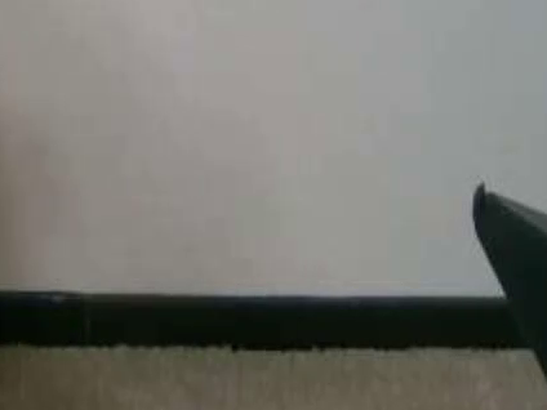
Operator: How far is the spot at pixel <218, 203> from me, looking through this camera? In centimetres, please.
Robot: Somewhere near 67.1 cm.
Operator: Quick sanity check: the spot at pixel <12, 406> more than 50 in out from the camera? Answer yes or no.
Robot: no
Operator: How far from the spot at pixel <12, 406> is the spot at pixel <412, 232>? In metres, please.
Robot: Around 0.450 m, point to point.
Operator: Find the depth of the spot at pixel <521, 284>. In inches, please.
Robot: That's 4.6 in.
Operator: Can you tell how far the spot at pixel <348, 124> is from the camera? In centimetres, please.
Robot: The camera is 66.2 cm from the spot at pixel <348, 124>.
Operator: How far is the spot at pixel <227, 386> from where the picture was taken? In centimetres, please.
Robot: It's 69.0 cm away.
